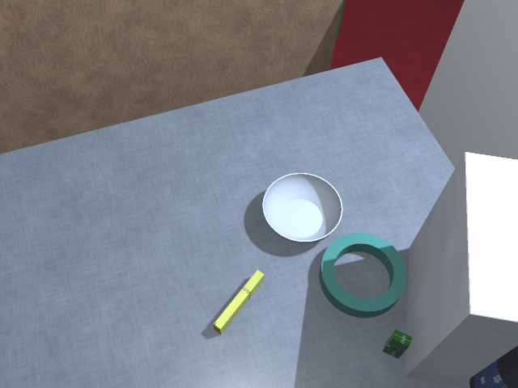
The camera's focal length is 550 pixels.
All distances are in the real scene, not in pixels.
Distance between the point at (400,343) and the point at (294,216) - 8.8 inches
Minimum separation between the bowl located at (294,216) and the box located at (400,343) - 5.7 inches
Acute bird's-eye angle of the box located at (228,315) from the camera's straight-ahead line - 34°
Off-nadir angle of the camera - 32°
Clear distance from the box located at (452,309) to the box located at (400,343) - 0.2 inches
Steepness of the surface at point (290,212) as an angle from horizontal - 0°
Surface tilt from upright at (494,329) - 0°
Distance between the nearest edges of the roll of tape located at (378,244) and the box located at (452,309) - 0.3 inches
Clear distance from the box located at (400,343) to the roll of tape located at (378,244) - 1.3 inches
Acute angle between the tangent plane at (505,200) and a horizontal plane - 0°
